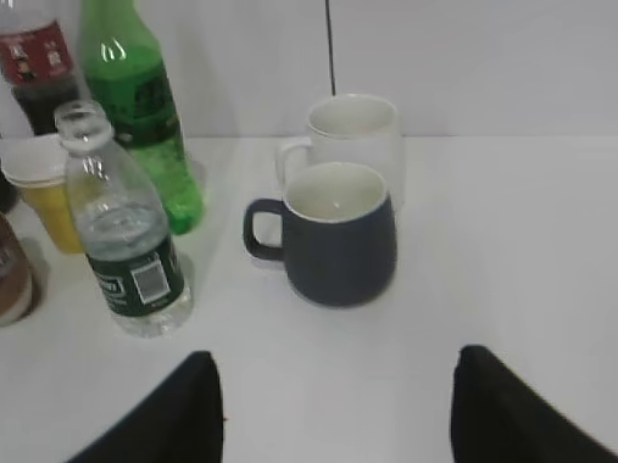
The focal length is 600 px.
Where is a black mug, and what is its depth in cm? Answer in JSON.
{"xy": [338, 250], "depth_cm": 41.3}
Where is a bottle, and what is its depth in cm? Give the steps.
Position in the image: (118, 216)
Opposite edges: (73, 103), (164, 331)
Size in pixels = sqrt((164 - 73)^2 + (331 - 103)^2) = 245 px
Actual size: about 16.6 cm
Depth = focal length * actual size / size in pixels = 600 * 16.6 / 245 = 40.7 cm
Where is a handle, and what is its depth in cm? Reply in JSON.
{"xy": [260, 250], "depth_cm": 47.6}
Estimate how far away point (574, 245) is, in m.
0.490
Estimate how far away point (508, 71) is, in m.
0.584
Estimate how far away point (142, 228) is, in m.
0.388
